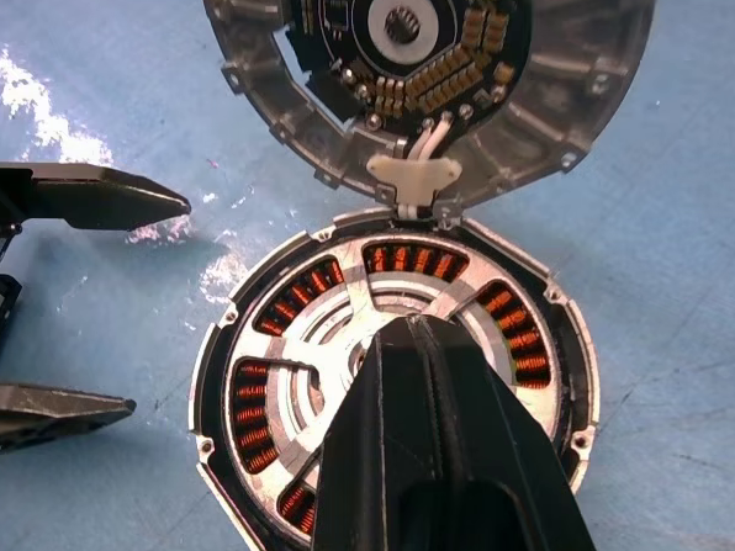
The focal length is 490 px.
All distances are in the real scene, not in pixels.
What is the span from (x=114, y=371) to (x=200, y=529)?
0.214 ft

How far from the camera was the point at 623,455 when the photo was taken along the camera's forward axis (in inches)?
5.35

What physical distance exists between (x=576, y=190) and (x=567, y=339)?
8.0cm

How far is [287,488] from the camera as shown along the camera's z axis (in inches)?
4.40

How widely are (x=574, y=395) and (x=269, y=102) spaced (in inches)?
4.18

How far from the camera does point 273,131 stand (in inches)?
5.20

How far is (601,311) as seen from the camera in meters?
0.156

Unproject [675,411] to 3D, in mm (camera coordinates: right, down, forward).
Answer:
(87, 39, 139)

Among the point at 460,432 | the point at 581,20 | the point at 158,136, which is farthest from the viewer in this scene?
the point at 158,136

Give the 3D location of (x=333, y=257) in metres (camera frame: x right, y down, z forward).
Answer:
(-0.009, -0.005, 0.128)

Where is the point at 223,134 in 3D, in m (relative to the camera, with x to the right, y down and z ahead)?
(-0.066, -0.065, 0.224)

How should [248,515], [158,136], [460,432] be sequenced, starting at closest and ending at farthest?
[460,432] → [248,515] → [158,136]

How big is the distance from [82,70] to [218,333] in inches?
8.96

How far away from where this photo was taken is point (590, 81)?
0.314ft

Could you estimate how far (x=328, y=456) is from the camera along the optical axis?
0.068 meters

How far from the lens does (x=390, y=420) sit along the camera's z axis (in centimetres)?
6.5

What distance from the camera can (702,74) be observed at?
0.191 meters

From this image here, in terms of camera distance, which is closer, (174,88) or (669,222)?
(669,222)

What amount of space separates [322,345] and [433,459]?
6.4cm

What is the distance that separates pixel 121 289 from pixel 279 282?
0.100 meters

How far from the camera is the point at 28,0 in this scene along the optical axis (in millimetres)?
323

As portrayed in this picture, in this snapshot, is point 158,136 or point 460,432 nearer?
point 460,432
